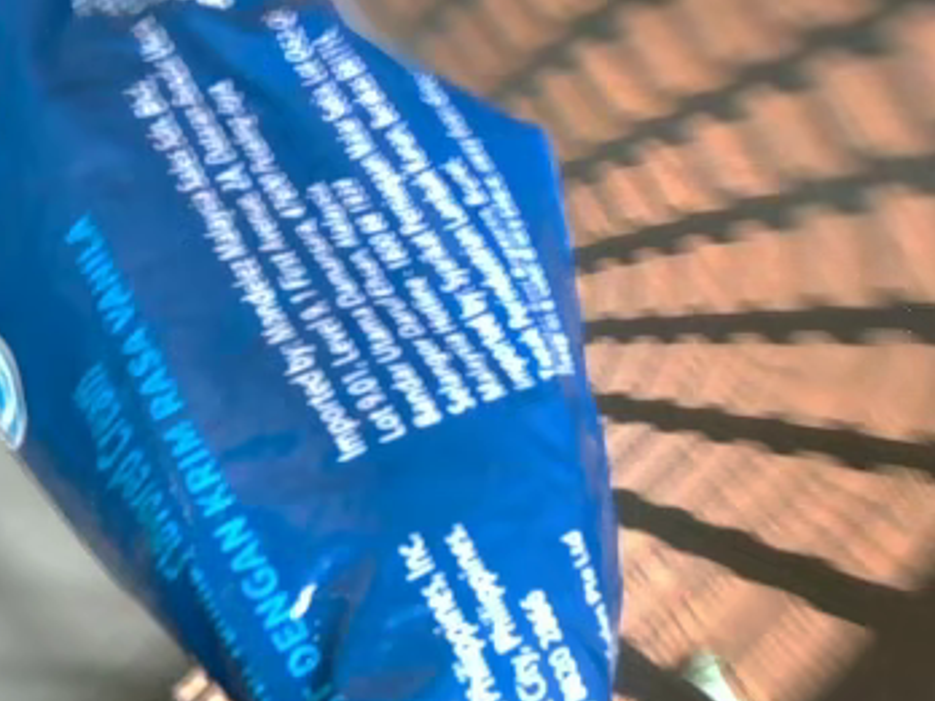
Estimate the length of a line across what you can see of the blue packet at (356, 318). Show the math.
Physical span ≈ 5.6 cm
Opposite edges: (84, 539), (552, 160)
Apparent span = √((552 - 84)² + (539 - 160)²) = 602 px
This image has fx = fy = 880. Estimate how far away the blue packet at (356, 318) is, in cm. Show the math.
Depth = focal length · physical span / apparent span = 880 · 5.6 / 602 = 8.2 cm
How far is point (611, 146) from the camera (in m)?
0.27
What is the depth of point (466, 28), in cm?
29.2
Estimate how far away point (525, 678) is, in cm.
6.6
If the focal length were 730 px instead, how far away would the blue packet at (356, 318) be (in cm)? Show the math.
Depth = focal length · physical span / apparent span = 730 · 5.6 / 602 = 6.8 cm
